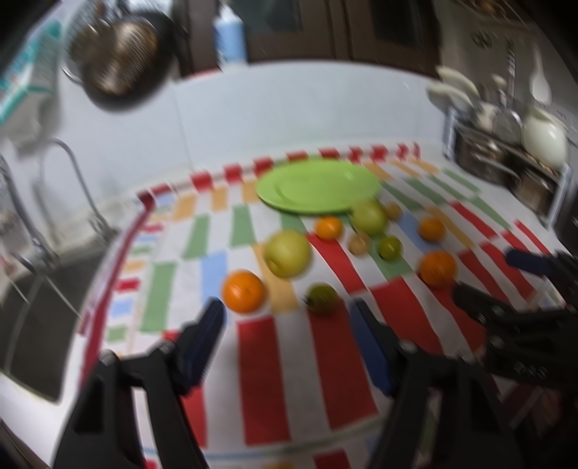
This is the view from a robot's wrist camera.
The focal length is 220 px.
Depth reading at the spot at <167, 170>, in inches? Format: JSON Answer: {"value_in": 16.4}
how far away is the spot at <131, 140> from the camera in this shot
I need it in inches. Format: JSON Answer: {"value_in": 13.7}
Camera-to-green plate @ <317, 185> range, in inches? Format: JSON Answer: {"value_in": 15.3}
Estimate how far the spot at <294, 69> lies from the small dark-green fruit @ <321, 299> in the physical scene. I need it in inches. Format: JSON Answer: {"value_in": 17.1}
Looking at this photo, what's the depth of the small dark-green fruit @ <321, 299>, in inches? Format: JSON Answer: {"value_in": 7.3}
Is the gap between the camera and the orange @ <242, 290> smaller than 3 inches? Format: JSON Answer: {"value": false}
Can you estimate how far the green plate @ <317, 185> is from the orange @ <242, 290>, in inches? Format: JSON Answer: {"value_in": 10.5}
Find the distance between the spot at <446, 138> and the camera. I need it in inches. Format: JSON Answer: {"value_in": 18.7}
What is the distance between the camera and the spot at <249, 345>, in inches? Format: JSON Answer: {"value_in": 7.0}
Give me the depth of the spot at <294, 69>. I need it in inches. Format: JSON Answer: {"value_in": 13.6}
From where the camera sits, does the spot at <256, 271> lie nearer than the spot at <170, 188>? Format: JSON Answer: {"value": true}
